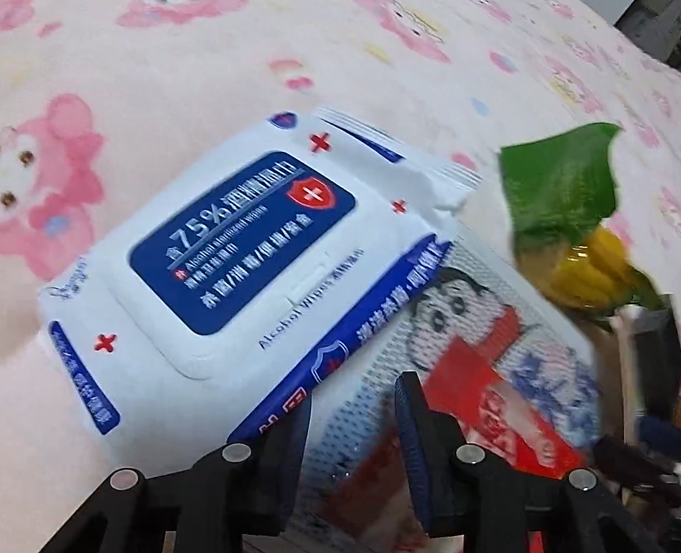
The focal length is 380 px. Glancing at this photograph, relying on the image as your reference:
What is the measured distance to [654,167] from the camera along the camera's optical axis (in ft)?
1.08

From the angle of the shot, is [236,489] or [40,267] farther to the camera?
[40,267]

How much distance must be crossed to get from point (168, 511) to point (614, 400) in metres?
0.22

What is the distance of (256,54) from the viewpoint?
175 millimetres

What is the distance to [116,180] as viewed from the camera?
125 millimetres

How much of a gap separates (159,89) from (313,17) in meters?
0.12

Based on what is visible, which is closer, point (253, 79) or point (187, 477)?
point (187, 477)

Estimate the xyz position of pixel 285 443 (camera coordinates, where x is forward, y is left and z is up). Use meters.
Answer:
(0.086, 0.014, -0.041)

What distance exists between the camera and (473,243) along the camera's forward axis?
0.17 m

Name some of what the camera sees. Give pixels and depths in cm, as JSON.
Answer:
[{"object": "bed", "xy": [166, 10], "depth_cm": 17.4}, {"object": "printed packet", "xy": [473, 378], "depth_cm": 14.1}, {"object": "wipes", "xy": [240, 255], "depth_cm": 12.0}]

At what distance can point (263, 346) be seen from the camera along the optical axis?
0.369 feet

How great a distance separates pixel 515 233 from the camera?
18.7 cm

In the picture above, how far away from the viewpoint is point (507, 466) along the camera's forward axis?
0.224ft

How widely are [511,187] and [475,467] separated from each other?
17.2cm

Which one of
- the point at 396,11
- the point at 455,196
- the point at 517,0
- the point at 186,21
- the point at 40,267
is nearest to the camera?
the point at 40,267

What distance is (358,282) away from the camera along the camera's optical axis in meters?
0.13

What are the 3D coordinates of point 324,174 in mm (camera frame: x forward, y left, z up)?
(142, 6, 40)

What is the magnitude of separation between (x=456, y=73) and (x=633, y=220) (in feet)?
0.64
